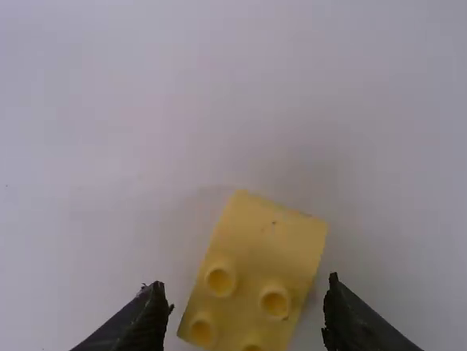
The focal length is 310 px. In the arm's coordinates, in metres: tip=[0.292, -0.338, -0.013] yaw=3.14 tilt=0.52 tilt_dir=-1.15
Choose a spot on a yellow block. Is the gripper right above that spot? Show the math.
Yellow block: at (267, 241)
Spot straight below the gripper: (243, 300)
Offset right in the image ~ 0.009 m
Offset up in the image ~ 0.019 m
Image right, in the arm's axes = (cos(yaw), sin(yaw)) = (cos(3.14), sin(3.14)) = (-1.000, 0.002)
Image up, in the arm's axes = (-sin(yaw), cos(yaw)) = (-0.002, -1.000)
Move = offset right * image right + offset up * image up = 0.009 * (-1.000, 0.002) + 0.019 * (-0.002, -1.000) = (-0.009, -0.019) m
Target = tip + move = (0.292, -0.338) + (-0.009, -0.019) = (0.283, -0.357) m
Distance to move = sqrt((-0.009)**2 + (-0.019)**2) = 0.021 m
Lined up (within 0.02 m)? 0.021 >= 0.02, so no
